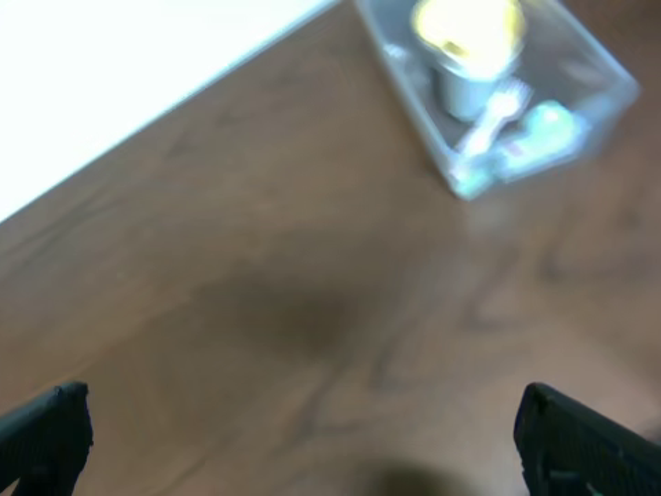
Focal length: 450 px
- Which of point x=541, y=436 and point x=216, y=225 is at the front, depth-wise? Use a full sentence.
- In this photo, of point x=541, y=436 and point x=216, y=225, the one closer to the camera is point x=541, y=436.
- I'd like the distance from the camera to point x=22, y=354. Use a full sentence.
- In this image, the depth of point x=22, y=354 is roughly 23.2 in.
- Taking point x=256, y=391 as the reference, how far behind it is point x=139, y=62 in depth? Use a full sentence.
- Relative to the camera, point x=139, y=62 is deeper than point x=256, y=391 by 7.2 in.
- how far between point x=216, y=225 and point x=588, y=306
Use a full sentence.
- Measured point to point, point x=216, y=225 and point x=588, y=306 are 17.5 in apart.
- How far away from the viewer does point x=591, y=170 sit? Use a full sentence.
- In camera coordinates, point x=591, y=170 has a depth of 20.2 in.
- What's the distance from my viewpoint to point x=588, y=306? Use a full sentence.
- From where the picture was taken, point x=588, y=306 is about 17.8 in away.
